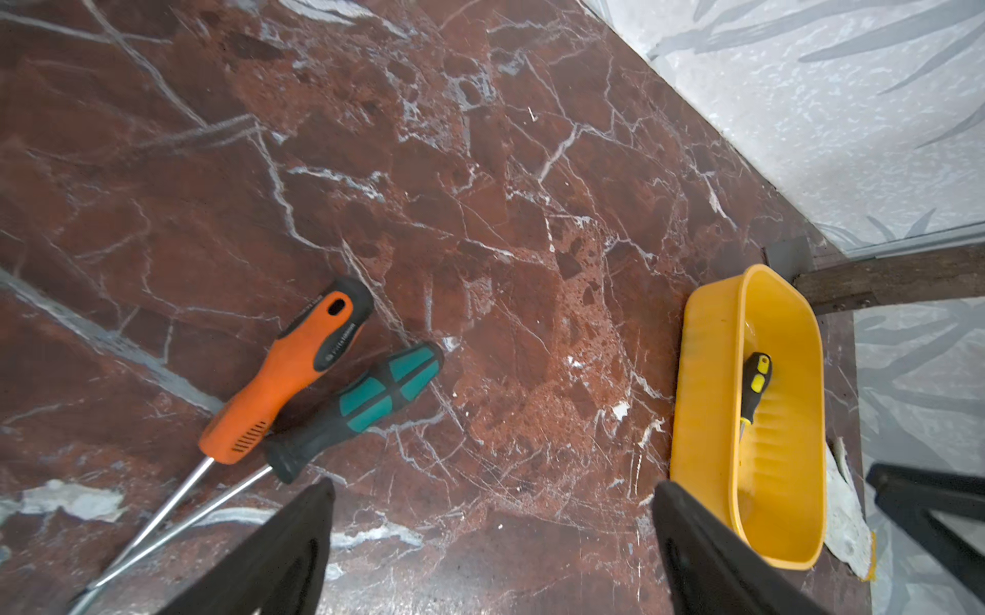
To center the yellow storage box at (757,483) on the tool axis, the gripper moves 29.3 cm right and 24.5 cm down.
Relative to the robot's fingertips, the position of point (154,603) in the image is lower.
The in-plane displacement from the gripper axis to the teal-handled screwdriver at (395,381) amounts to 5.1 cm left and 3.1 cm down.
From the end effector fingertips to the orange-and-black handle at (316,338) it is 12.1 cm.
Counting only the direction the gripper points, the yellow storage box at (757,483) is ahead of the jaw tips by 19.2 cm.
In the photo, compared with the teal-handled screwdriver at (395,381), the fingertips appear lower.
